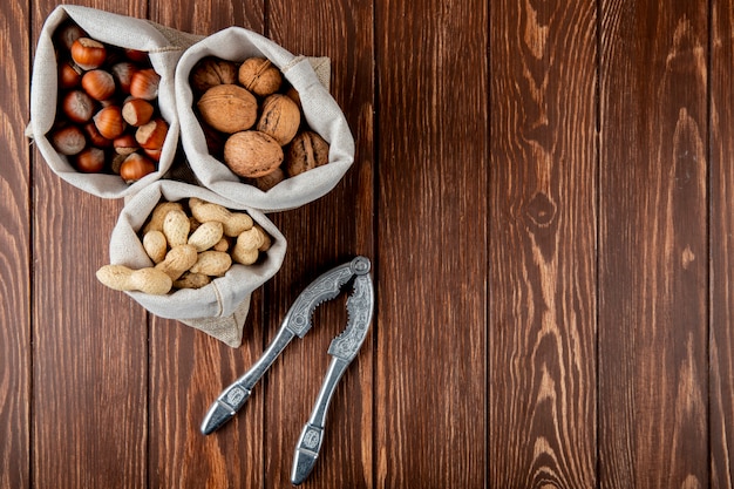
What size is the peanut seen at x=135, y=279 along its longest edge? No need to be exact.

roughly 5 centimetres

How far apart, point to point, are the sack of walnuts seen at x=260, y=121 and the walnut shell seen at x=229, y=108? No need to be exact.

roughly 2 centimetres

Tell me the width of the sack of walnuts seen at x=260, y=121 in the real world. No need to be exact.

roughly 12 centimetres

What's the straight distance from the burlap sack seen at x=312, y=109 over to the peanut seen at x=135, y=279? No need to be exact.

roughly 16 centimetres

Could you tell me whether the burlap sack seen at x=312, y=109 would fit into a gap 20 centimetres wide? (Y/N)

Y

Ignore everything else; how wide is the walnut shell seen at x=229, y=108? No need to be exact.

roughly 3 centimetres

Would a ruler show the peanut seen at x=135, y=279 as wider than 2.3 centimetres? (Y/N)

N

